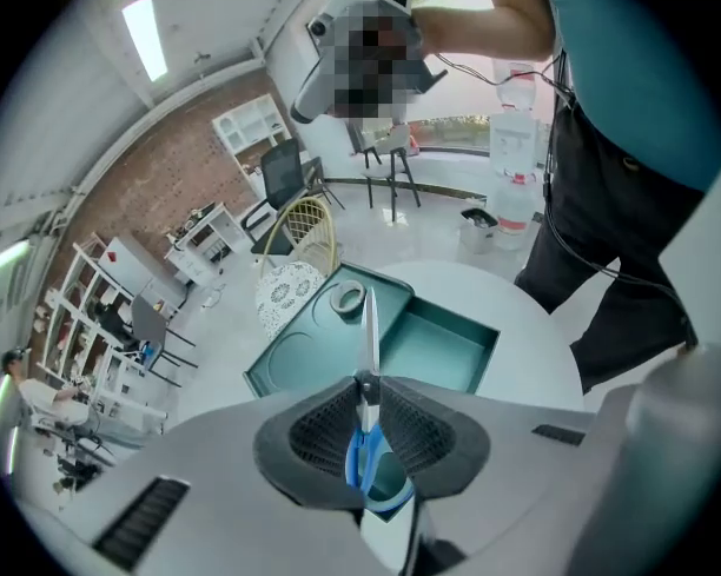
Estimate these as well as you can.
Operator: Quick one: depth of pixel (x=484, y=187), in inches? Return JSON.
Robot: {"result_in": 78.1}
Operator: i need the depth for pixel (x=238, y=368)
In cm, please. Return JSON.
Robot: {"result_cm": 180.1}
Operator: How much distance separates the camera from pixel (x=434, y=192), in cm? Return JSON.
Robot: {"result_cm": 269.3}
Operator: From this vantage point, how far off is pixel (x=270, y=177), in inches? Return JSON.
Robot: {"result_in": 74.1}
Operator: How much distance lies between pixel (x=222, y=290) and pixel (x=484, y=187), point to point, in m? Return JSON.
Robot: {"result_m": 4.764}
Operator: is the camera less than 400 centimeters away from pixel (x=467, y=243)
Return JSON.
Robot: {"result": true}
